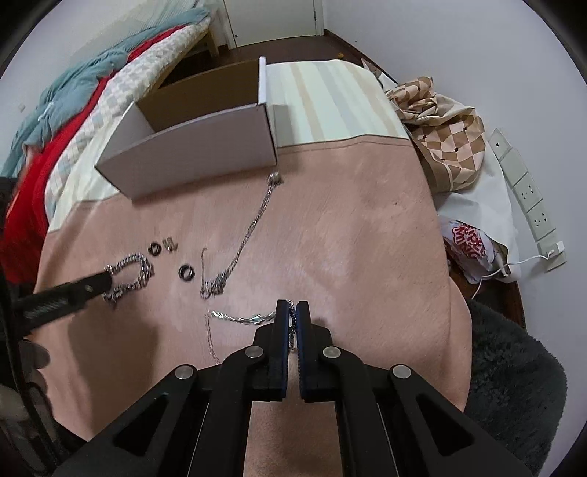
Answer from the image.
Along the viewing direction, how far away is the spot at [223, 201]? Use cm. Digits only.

19

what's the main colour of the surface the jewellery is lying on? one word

pink

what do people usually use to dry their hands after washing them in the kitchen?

a tea towel or paper towel

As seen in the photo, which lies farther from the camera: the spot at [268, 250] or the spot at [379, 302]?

spot at [268, 250]

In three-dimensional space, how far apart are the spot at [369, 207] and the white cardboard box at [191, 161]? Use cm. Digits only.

16

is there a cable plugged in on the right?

yes, a white cable is plugged in there.

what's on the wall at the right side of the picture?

a strip of power sockets

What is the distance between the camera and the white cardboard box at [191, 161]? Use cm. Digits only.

18

